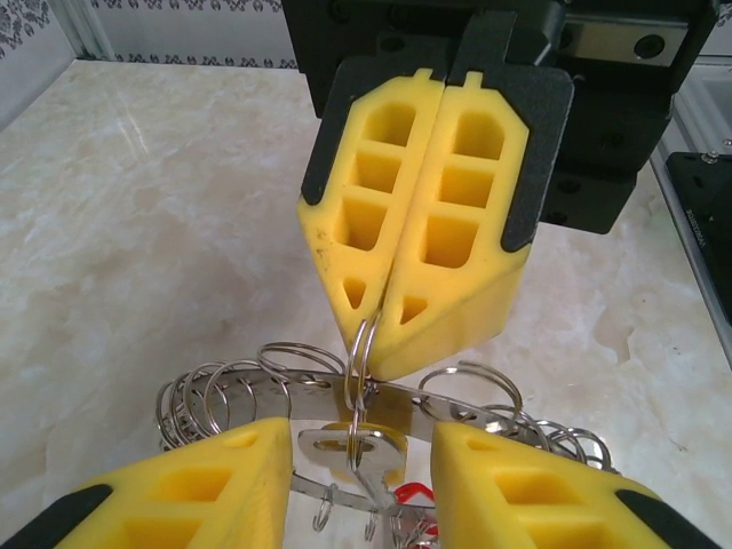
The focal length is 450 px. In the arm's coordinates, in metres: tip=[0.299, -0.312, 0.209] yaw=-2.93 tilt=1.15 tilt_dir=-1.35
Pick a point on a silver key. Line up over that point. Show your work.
Silver key: at (357, 448)
Where the gripper would land: (364, 468)
Error right in the image ≈ -0.001 m
Error up in the image ≈ 0.003 m
Image right, in the arm's axes = (cos(yaw), sin(yaw)) = (cos(-2.93), sin(-2.93)) = (-0.978, -0.210)
Image up, in the arm's axes = (-sin(yaw), cos(yaw)) = (0.210, -0.978)
Move = error right × image right + error up × image up = -0.001 × (-0.978, -0.210) + 0.003 × (0.210, -0.978) = (0.002, -0.003) m
New position = tip + move = (0.299, -0.312) + (0.002, -0.003) = (0.301, -0.315) m
Length of the move = √(0.002² + (-0.003)²) = 0.004 m
Already lined up (within 0.02 m)? 0.004 < 0.02, so yes
